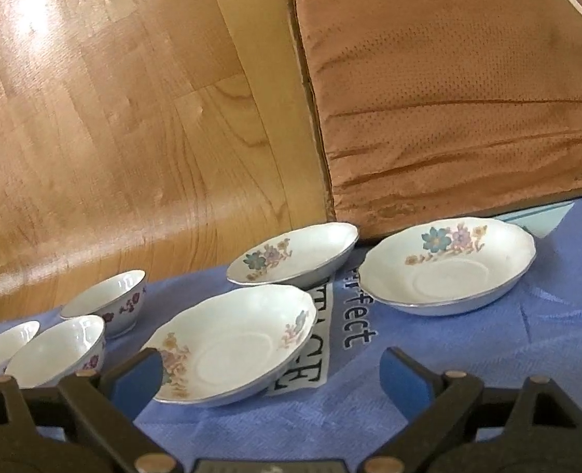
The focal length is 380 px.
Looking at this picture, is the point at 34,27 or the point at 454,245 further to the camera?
the point at 34,27

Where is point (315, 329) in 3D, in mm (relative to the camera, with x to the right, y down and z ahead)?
(15, 56, 232)

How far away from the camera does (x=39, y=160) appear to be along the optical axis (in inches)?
17.28

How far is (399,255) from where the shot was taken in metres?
0.27

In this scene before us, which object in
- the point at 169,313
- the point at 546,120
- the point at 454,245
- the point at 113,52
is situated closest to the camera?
the point at 454,245

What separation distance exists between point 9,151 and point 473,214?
57.8 centimetres

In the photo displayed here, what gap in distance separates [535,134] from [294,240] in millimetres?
290

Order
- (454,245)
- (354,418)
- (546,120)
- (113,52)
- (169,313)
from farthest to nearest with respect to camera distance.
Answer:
1. (113,52)
2. (546,120)
3. (169,313)
4. (454,245)
5. (354,418)

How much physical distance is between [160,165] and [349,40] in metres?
0.25

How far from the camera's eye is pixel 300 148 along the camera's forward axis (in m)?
0.41

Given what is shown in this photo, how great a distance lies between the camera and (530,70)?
0.33 metres

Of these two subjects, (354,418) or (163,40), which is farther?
(163,40)

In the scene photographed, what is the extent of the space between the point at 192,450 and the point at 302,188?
1.012 ft

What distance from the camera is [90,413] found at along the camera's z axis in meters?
0.07

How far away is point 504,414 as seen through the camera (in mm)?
77

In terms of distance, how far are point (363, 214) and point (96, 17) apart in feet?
1.24

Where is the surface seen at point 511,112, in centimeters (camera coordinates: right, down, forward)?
(23.6, -13.5, 35.1)

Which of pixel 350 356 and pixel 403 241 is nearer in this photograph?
pixel 350 356

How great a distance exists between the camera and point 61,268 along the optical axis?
0.49 metres

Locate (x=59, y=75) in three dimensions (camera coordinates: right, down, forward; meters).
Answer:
(-0.284, -0.207, 0.390)

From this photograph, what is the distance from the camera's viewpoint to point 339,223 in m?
0.34

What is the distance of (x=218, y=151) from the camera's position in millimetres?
420

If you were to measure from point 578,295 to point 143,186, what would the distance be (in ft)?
1.45
